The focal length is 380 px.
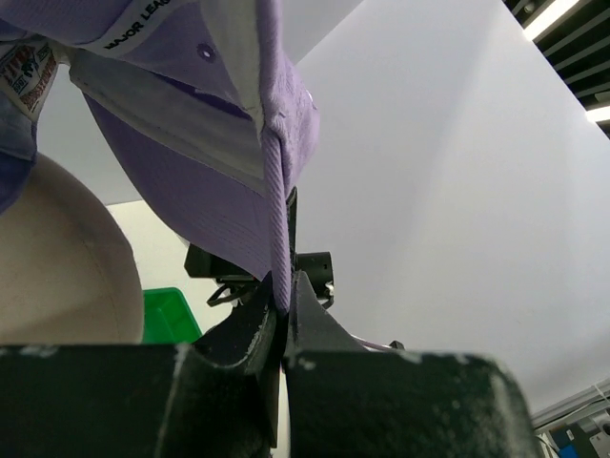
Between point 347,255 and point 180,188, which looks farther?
point 347,255

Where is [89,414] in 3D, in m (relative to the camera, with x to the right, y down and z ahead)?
(-0.017, 0.015, 0.030)

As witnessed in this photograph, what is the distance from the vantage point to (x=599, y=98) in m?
3.112

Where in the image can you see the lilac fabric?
(191, 181)

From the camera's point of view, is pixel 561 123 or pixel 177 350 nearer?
pixel 177 350

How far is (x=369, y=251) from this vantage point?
3.113 ft

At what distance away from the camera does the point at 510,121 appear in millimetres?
837

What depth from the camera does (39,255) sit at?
145 millimetres

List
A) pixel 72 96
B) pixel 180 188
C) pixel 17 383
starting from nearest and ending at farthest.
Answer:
pixel 17 383 < pixel 180 188 < pixel 72 96

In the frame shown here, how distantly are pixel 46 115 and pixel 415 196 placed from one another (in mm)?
741

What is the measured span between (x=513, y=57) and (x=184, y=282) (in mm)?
912

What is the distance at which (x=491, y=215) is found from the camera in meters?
0.874

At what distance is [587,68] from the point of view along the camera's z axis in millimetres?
2958

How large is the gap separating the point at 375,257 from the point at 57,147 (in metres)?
0.701

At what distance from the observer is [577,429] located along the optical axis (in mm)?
895

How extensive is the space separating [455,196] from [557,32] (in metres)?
3.036

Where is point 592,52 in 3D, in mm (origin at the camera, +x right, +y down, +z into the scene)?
(2167, -1349, 2778)

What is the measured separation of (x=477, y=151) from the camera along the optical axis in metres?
0.860
